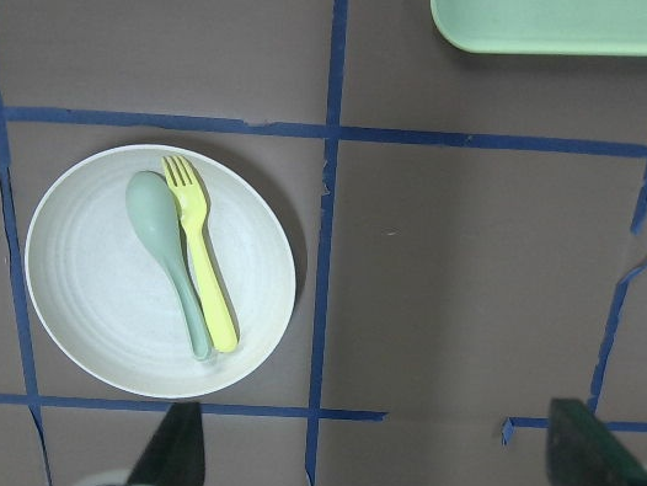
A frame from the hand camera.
How far do the fingertips need to slide left or right to match up with the slim pale-yellow plastic fork at (181, 176)?
a. left by 12.6 cm b. right by 12.6 cm

a. left by 12.6 cm

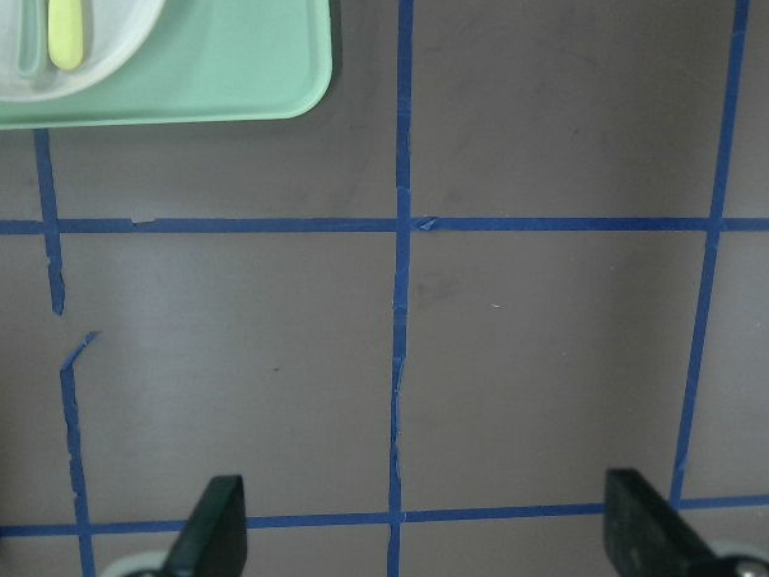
How far do the fingertips need to slide left or right to match up with the smooth mint-green tray at (237, 49)?
a. right by 10.5 cm b. left by 10.5 cm

b. left by 10.5 cm

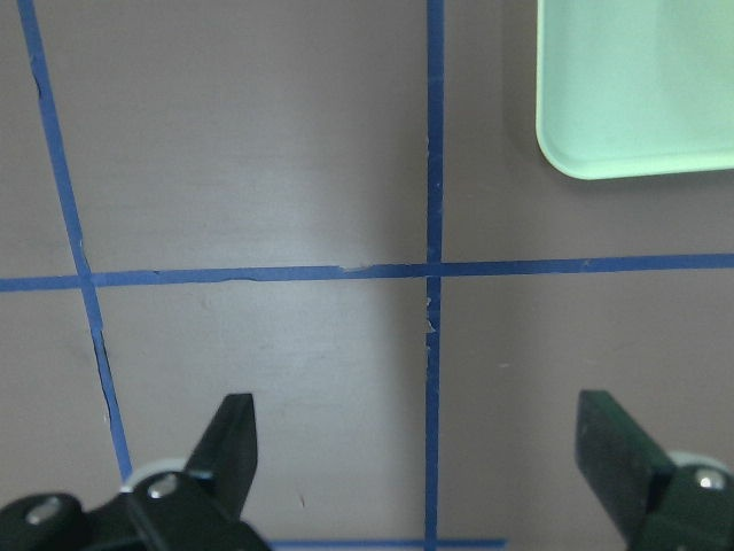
How far do the fingertips need to slide left or right to match up with the smooth mint-green tray at (635, 74)?
a. left by 13.7 cm b. right by 13.7 cm

b. right by 13.7 cm

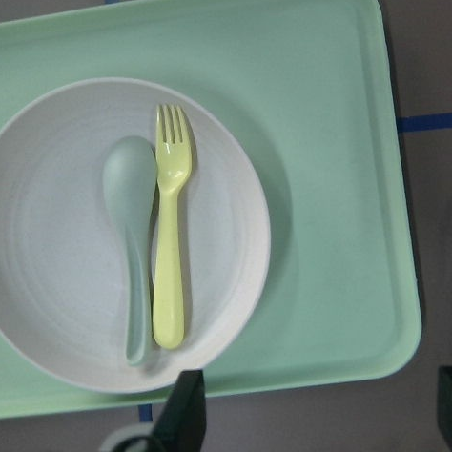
How far do the fingertips need to slide left or right to match up with the slim pale-yellow plastic fork at (173, 146)?
a. right by 8.7 cm b. left by 8.7 cm

b. left by 8.7 cm

